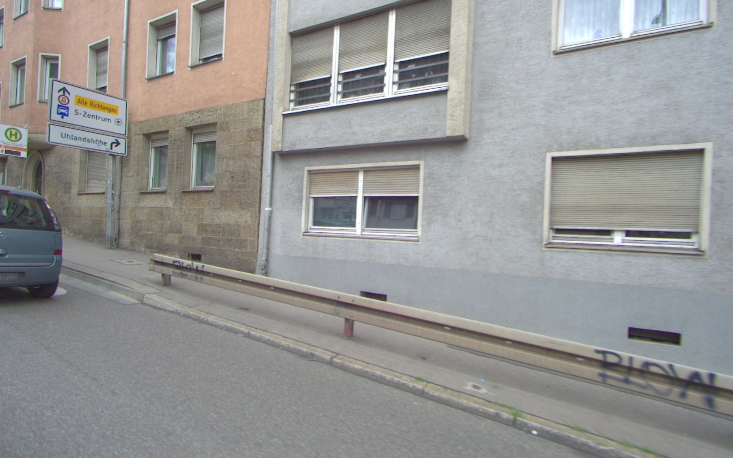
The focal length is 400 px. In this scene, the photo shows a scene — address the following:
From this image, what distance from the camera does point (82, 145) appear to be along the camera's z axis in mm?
10306

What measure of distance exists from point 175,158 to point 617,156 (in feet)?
31.4

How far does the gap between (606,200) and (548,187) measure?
749 millimetres

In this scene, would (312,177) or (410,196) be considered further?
(312,177)

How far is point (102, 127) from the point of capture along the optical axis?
1068 centimetres

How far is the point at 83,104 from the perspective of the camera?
10289 millimetres

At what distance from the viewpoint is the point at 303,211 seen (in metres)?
8.09

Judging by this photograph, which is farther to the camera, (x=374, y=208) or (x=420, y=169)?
(x=374, y=208)

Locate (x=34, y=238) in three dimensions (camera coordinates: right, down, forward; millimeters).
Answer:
(-4265, 112, 5103)

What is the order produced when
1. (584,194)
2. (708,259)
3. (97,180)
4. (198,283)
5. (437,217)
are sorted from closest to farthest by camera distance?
(708,259), (584,194), (437,217), (198,283), (97,180)

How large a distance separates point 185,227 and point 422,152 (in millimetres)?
6372

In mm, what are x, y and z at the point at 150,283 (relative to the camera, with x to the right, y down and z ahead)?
(-3902, 942, 7179)

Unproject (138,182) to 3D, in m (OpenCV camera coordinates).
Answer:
(-6.31, -1.25, 11.04)

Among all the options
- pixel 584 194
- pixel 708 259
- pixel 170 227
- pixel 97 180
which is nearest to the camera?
pixel 708 259

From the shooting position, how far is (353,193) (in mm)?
7646

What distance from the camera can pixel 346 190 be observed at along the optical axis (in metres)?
7.67

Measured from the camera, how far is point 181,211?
10.0 m

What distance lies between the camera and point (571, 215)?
5.73 m

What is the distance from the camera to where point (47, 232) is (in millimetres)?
5236

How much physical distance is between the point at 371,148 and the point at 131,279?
4969 mm

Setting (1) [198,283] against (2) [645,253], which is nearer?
(2) [645,253]

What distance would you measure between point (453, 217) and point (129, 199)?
30.7ft

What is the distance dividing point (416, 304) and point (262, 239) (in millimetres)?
3793
